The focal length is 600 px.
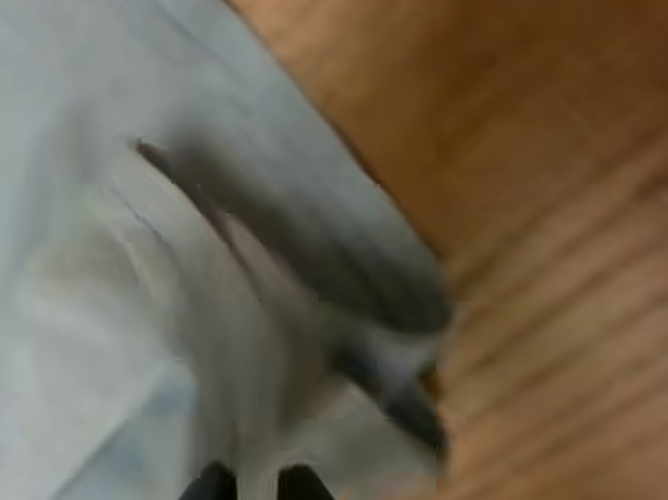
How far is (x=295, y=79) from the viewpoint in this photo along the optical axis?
124mm

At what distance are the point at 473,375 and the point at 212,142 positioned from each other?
83 millimetres

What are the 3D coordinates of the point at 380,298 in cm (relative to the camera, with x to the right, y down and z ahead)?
(1.0, 1.2, 14.2)

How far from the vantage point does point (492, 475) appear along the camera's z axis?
0.523ft

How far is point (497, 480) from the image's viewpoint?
0.524 feet

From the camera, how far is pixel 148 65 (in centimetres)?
12.4

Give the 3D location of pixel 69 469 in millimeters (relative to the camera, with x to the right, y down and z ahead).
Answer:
(-78, 65, 165)

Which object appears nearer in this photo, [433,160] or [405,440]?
[433,160]

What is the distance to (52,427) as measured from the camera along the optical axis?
161 mm

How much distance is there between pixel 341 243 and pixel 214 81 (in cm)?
4.5

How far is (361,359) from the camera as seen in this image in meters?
0.147

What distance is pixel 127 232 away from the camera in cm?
13.8

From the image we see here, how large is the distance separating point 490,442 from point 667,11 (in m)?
0.101

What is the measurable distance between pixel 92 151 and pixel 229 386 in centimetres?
6.6

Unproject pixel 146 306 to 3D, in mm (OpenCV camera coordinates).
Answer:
(-46, 14, 141)

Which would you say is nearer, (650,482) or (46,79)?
(46,79)

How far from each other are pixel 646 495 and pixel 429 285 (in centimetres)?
8.0

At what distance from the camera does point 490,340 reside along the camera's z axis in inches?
5.67

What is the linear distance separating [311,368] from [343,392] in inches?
0.41

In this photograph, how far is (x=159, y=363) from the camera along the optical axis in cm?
14.6
